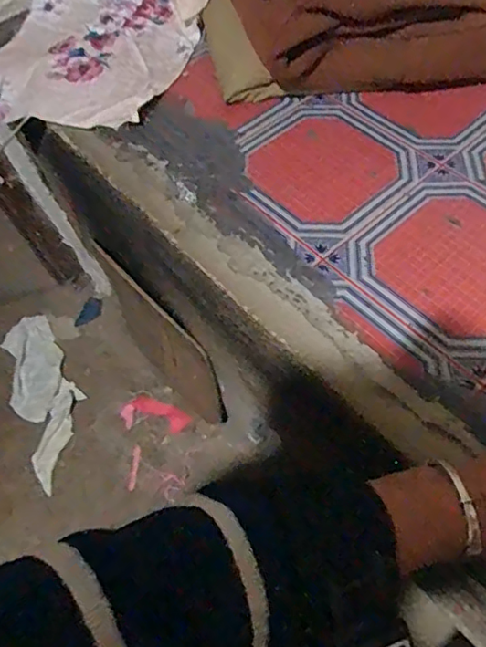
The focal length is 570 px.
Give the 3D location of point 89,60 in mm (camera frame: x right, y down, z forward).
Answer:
(-175, -301, 639)

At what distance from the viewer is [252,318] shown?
1.548 ft

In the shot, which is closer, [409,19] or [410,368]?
[410,368]

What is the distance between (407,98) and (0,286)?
38.07 inches

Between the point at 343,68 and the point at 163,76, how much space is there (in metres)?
0.206

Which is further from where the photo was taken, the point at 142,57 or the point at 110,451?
the point at 110,451

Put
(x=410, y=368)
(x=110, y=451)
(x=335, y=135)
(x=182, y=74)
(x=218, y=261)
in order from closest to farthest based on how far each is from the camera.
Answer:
(x=410, y=368), (x=218, y=261), (x=335, y=135), (x=182, y=74), (x=110, y=451)

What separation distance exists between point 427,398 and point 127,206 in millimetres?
346

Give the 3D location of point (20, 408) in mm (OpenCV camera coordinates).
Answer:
(-431, 163, 1150)

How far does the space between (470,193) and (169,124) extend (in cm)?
31.4

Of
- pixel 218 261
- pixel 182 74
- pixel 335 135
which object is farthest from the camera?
pixel 182 74

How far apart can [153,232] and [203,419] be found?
57.3 centimetres

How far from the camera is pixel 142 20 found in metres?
0.672

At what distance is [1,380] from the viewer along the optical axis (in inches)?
46.32

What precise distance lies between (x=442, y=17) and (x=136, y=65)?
33.9 centimetres

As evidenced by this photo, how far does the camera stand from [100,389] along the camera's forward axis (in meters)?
1.110

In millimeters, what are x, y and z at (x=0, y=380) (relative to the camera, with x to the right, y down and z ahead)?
(-483, 112, 1178)

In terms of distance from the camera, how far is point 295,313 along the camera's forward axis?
0.462 meters

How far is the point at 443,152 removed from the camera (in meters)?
0.543

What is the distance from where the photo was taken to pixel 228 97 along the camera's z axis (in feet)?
1.949

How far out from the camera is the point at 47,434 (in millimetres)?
1091

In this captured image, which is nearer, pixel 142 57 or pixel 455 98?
pixel 455 98

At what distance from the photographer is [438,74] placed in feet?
1.927
